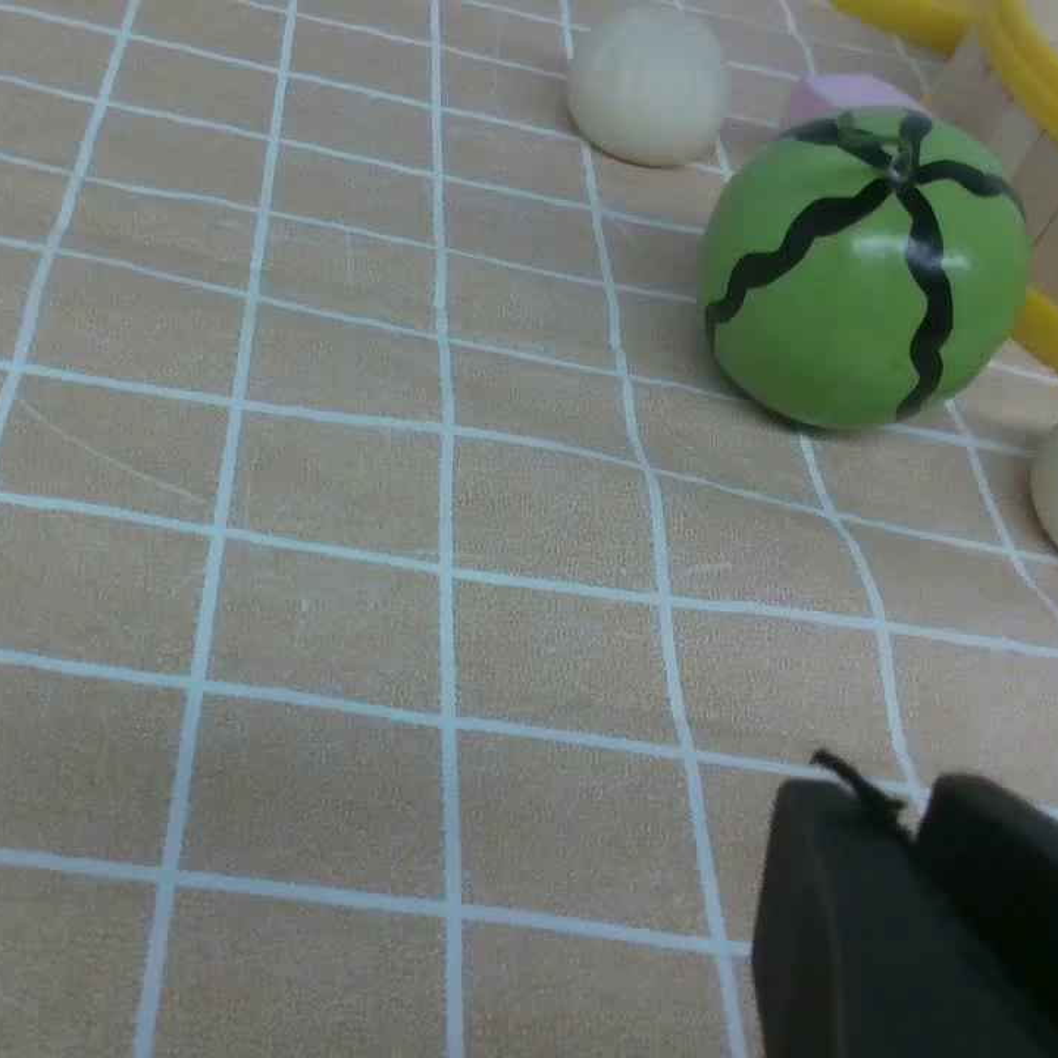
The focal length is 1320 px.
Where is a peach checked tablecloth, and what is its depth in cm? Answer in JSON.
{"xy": [15, 588], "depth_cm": 24.8}
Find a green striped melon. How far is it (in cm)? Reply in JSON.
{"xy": [863, 268], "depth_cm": 28.9}
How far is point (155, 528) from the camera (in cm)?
26.5
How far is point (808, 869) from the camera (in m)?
0.104
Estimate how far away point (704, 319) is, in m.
0.332
